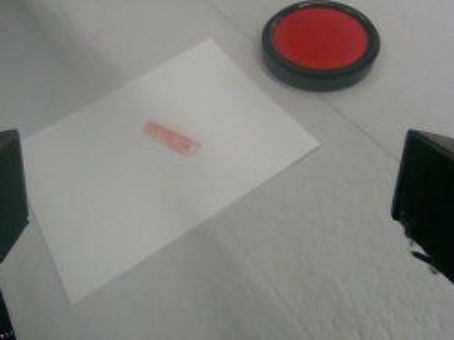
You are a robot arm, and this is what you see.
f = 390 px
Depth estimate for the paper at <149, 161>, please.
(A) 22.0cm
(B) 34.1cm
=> (A)
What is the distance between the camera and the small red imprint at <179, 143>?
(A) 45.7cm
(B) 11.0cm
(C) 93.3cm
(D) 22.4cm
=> (D)
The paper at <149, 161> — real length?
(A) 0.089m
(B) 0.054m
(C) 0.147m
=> (C)
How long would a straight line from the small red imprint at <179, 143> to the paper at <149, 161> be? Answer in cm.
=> 2.0cm
